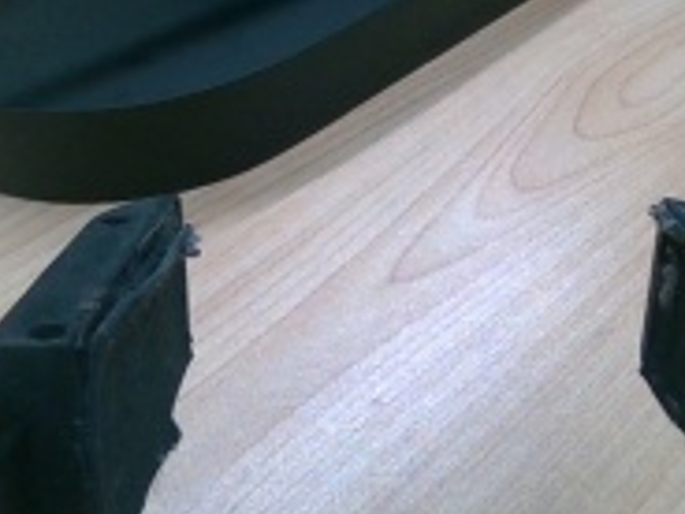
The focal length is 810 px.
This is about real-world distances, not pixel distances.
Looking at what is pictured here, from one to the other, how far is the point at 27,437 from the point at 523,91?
20.0 centimetres

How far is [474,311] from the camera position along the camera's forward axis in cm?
18.7

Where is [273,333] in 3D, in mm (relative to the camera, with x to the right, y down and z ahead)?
(-15, 17, 184)

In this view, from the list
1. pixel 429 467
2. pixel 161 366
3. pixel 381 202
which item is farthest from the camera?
pixel 381 202

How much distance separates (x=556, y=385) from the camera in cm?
17.3

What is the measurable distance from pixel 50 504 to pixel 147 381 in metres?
0.02

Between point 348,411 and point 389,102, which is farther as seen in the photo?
point 389,102

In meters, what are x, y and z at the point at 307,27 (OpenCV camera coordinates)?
(-0.012, -0.077, 0.267)

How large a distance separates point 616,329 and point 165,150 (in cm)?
11.8

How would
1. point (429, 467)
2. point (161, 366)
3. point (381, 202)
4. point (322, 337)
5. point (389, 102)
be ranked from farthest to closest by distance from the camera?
1. point (389, 102)
2. point (381, 202)
3. point (322, 337)
4. point (429, 467)
5. point (161, 366)

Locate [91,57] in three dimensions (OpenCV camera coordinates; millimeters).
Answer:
(-81, -64, 258)

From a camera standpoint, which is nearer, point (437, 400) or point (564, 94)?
point (437, 400)

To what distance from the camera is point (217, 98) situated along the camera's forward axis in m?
0.20

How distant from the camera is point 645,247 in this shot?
7.79 inches

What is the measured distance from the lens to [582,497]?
0.16 m

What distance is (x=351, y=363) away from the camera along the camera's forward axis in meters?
0.18

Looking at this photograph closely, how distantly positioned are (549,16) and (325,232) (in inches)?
4.89

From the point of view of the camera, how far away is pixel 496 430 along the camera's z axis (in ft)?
0.55

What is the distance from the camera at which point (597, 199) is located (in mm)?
210

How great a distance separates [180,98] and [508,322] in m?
0.10

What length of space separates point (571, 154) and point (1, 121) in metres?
0.15

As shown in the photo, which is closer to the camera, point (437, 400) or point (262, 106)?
point (437, 400)

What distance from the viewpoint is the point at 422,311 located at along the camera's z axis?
7.38 inches
